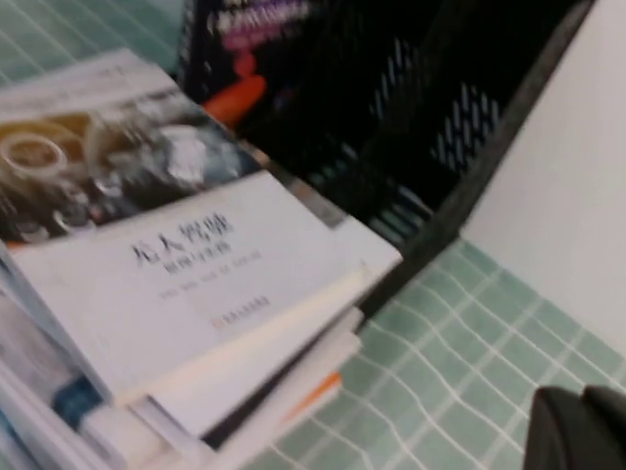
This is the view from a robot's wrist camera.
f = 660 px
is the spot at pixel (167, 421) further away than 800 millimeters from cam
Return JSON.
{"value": false}
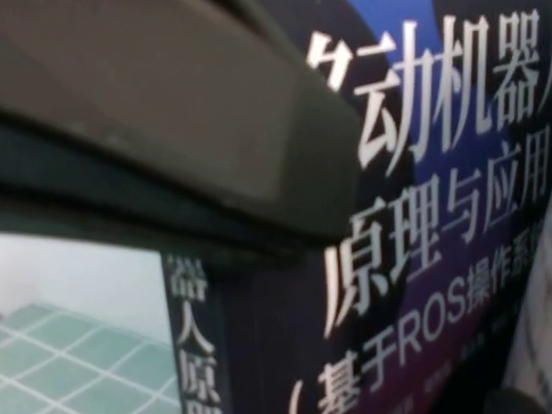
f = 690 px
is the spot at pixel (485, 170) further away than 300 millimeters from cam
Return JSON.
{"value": false}
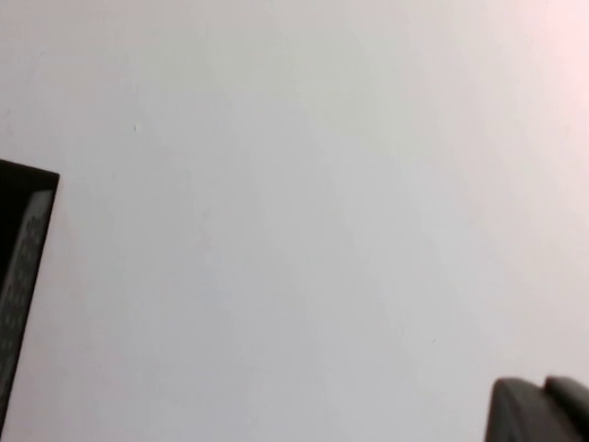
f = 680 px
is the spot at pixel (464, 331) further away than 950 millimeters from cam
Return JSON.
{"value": false}
